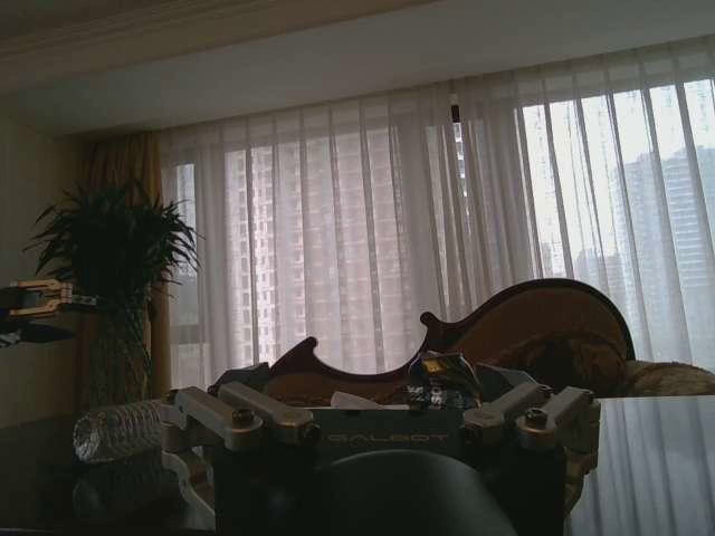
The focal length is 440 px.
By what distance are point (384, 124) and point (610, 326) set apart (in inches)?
67.98

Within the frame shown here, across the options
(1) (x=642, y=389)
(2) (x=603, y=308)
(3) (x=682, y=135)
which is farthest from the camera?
(3) (x=682, y=135)

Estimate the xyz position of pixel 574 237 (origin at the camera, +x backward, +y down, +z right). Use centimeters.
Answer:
(-246.1, -19.3, 125.5)

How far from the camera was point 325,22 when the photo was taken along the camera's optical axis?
1891mm

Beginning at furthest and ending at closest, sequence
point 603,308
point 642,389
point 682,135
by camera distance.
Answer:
point 682,135 > point 603,308 > point 642,389

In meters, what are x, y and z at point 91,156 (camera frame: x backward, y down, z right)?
(-2.958, -0.783, -1.787)

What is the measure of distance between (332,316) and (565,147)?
169.3cm

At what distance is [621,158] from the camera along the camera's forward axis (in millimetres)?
2461

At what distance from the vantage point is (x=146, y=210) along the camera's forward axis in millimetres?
2125

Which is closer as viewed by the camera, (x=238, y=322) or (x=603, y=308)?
(x=603, y=308)

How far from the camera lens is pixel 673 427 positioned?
1.580ft

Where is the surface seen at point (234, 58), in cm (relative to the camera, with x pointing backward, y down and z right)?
(-209.9, -103.0, -57.4)

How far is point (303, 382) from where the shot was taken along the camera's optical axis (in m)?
2.00

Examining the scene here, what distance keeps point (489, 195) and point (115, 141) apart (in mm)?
2481

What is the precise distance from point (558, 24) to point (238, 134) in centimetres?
196.1

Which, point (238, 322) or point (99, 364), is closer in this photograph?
point (99, 364)

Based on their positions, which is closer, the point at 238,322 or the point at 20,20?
the point at 20,20

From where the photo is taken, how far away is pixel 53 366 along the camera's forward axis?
8.663 feet

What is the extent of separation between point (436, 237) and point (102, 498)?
92.98 inches

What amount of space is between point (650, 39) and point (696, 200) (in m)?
0.88

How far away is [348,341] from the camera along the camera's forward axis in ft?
8.59

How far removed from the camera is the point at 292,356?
2058mm

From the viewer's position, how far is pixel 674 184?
2.39m
